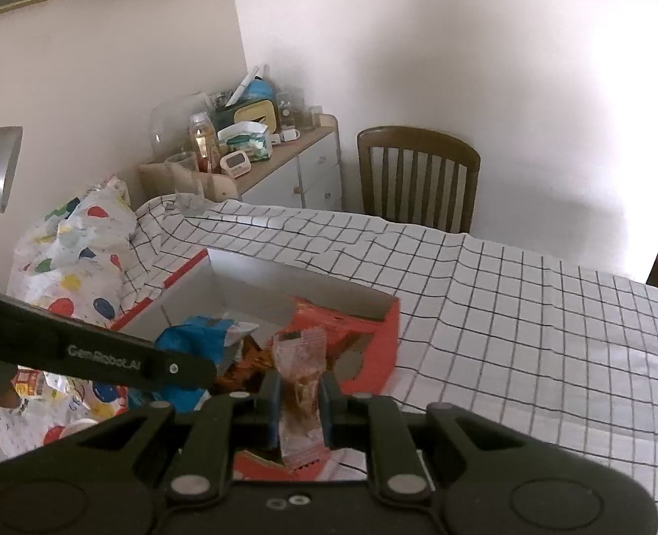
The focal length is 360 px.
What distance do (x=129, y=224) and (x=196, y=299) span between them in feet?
1.15

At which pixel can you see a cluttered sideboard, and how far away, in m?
(259, 155), 0.971 m

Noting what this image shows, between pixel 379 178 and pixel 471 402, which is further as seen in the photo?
pixel 379 178

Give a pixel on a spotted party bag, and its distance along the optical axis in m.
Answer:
(76, 239), 0.579 m

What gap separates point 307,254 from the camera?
2.084 ft

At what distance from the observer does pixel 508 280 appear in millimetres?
538

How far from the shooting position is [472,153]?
1008 mm

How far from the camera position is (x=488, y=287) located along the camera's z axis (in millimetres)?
529

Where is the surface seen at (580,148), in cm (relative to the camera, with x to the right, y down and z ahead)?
(82.1, -39.6, 94.1)

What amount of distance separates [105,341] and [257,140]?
920 millimetres

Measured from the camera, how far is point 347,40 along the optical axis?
1068 millimetres

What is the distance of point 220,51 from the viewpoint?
1.11 m

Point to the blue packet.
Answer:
[199,342]

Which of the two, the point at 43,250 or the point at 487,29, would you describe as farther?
the point at 487,29

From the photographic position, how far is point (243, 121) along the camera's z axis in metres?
1.04

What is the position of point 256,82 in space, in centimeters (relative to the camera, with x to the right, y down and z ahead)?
(-24.7, -67.1, 118.3)

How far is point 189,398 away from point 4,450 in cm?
42.9

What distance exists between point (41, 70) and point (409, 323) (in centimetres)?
94.9

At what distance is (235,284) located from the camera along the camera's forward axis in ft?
1.63
